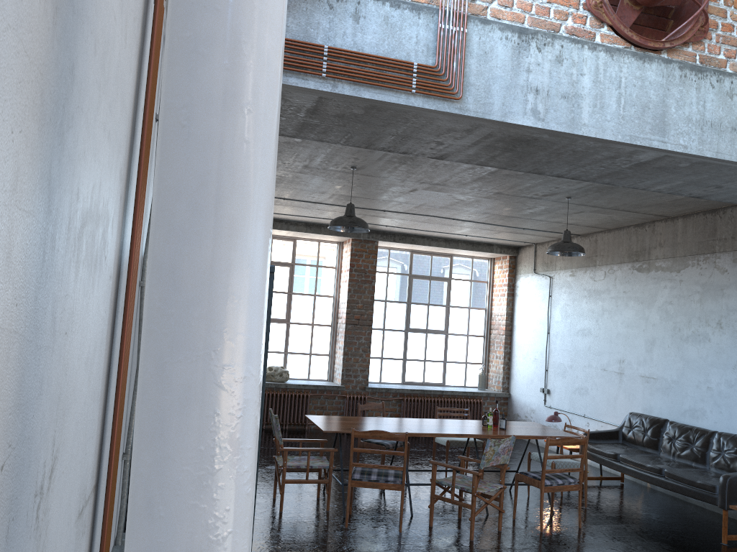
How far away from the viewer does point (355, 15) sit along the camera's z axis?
3.94 meters

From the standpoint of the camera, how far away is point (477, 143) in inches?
185

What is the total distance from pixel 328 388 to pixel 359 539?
6135 mm

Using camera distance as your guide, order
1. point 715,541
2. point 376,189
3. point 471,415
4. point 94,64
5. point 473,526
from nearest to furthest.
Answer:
point 94,64, point 473,526, point 715,541, point 376,189, point 471,415

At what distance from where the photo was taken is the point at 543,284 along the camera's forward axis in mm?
12354

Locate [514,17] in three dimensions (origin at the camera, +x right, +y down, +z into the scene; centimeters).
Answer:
(100, -177, 437)

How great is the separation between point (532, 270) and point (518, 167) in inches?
308

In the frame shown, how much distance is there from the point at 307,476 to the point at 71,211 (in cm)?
626

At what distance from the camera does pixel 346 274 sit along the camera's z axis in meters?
12.7

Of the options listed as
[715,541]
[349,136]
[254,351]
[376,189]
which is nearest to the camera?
[254,351]

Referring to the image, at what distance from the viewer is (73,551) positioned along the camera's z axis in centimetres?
139

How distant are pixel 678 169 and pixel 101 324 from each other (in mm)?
4771

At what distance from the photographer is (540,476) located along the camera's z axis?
272 inches

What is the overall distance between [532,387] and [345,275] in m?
4.27

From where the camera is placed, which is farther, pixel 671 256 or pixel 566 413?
pixel 566 413

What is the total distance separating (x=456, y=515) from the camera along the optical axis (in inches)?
278

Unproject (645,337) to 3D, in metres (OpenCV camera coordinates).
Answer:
(4.13, 0.92, 9.51)

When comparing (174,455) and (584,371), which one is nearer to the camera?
(174,455)

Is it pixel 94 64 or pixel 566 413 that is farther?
pixel 566 413

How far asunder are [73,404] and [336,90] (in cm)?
303

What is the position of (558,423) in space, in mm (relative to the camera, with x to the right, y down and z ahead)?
(3411, 2660, 11478)

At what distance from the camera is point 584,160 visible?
4959 millimetres

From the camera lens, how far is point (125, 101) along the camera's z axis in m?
1.58
